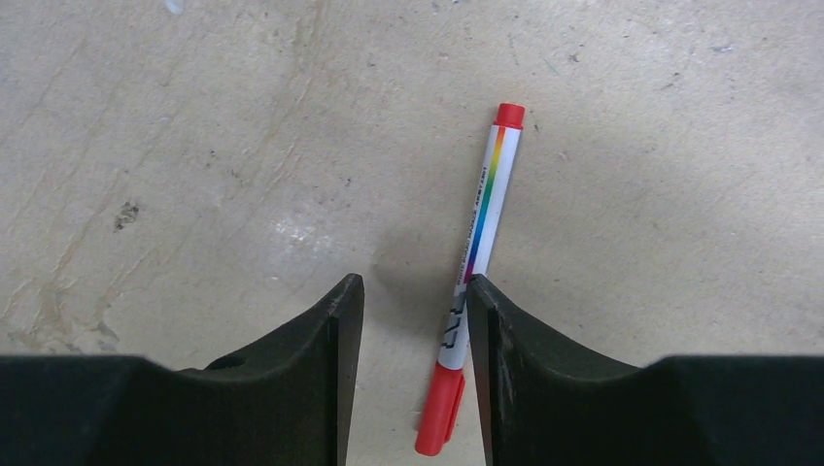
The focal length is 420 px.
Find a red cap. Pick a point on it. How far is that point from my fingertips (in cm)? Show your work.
Where the fingertips would meet: at (414, 313), depth ≈ 14.8 cm
Red cap: at (438, 416), depth ≈ 17.2 cm
Ahead = object depth - fingertip depth = 17.2 - 14.8 = 2.4 cm
Right of the fingertips ≈ 1.0 cm
Down from the fingertips ≈ 4.7 cm
Distance = sqrt(ahead^2 + right^2 + down^2) = sqrt(2.4^2 + 1.0^2 + 4.7^2) = 5.4 cm
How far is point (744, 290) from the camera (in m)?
0.159
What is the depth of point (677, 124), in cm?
14.5
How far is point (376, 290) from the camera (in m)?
0.167
